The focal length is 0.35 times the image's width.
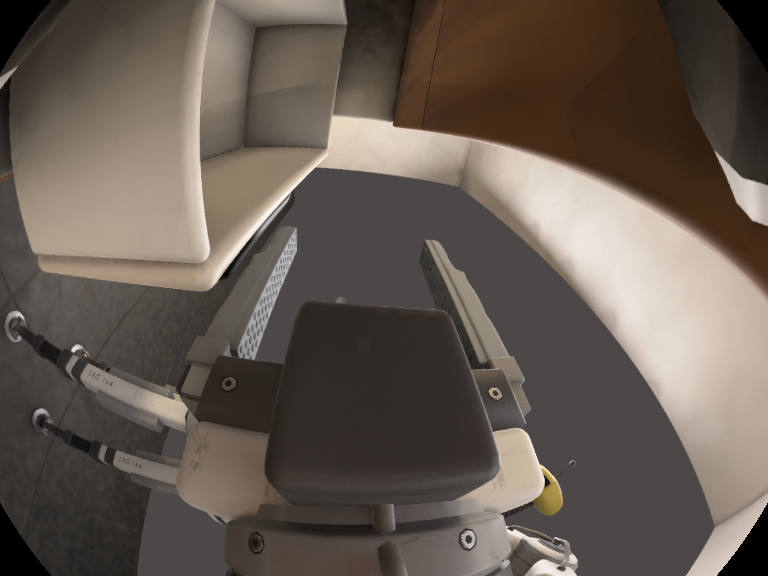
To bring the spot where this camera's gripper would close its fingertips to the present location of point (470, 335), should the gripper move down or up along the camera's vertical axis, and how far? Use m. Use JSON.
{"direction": "down", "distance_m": 0.046}

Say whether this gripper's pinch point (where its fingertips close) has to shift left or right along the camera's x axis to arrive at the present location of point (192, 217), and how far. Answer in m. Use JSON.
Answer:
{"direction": "left", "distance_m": 0.019}

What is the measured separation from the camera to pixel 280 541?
2.3 centimetres

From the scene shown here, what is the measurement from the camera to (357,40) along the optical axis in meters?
0.182

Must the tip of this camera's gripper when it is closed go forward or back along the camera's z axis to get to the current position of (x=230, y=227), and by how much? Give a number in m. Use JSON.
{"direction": "back", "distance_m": 0.106}

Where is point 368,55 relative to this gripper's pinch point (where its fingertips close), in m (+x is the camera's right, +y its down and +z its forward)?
(0.000, -0.205, 0.028)

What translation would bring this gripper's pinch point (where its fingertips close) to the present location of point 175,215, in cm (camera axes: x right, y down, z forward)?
(-2.3, 1.4, -12.9)

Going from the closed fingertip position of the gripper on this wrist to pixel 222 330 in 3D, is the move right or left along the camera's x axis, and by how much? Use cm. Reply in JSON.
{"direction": "left", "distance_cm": 3.9}

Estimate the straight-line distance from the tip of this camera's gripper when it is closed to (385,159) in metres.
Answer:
3.708

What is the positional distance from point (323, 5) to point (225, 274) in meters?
0.201

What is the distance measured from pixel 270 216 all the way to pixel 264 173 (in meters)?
0.043

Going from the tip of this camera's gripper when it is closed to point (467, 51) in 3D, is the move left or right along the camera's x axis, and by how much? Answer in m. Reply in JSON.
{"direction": "right", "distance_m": 0.045}

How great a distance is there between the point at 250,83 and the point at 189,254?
0.778 ft

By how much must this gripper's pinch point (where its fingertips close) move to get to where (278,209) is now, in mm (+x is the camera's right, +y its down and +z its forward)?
(-58, -27, 3)

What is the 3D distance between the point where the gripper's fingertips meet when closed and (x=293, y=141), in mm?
135

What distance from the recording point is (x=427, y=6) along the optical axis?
0.371ft

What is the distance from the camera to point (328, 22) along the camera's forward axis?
0.467ft

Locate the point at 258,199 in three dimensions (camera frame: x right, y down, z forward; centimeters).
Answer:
(-4.3, -3.0, 8.0)

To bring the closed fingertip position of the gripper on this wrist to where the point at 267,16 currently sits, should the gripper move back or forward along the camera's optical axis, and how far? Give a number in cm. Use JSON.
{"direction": "back", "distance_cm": 4.8}

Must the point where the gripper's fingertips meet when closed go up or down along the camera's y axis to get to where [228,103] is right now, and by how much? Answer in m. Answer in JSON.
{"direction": "up", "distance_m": 0.121}
